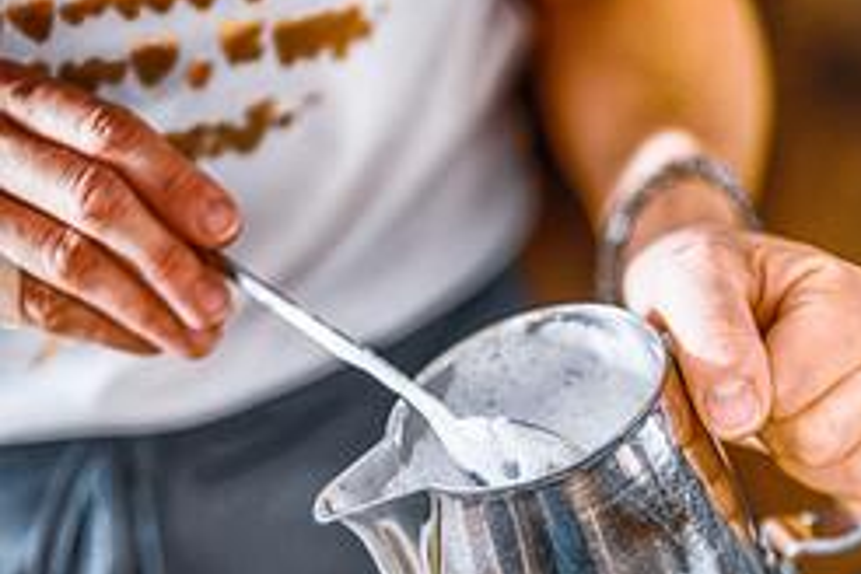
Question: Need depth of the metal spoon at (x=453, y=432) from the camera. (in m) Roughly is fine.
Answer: 0.91 m

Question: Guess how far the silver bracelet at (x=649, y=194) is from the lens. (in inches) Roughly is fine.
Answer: 44 in

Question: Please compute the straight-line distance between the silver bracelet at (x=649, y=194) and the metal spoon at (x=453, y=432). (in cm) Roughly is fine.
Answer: 22 cm

